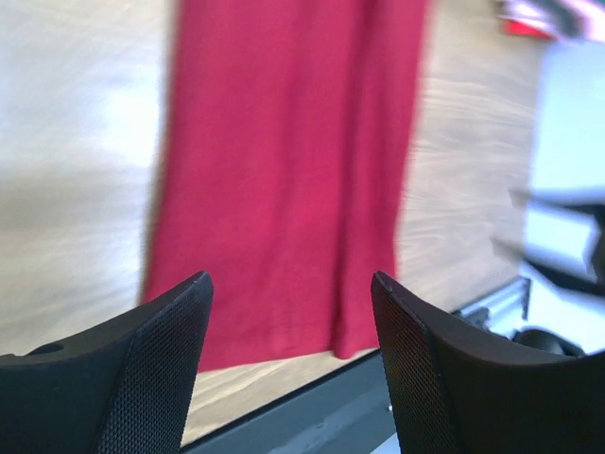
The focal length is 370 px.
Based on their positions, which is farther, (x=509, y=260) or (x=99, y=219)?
(x=509, y=260)

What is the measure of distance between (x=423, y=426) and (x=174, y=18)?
0.813 feet

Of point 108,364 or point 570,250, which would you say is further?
point 570,250

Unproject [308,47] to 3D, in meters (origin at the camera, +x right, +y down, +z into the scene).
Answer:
(0.003, -0.146, 0.292)

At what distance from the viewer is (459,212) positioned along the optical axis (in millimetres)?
526

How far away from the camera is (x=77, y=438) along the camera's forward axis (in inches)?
2.62

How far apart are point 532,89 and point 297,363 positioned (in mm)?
653

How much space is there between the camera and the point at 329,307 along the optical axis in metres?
0.349

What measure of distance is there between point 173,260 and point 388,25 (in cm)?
29.9

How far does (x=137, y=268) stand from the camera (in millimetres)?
229

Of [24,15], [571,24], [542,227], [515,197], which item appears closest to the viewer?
[24,15]

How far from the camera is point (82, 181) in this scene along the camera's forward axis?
0.664 feet

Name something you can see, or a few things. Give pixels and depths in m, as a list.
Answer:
- dark red t-shirt (293, 170): 0.299 m

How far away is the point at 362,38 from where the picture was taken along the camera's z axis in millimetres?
334

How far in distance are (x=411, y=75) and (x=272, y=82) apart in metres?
0.193

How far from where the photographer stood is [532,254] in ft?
1.010

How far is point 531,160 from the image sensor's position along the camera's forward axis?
712mm

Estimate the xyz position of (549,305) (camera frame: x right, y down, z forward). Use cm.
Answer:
(50.1, 15.0, 74.9)
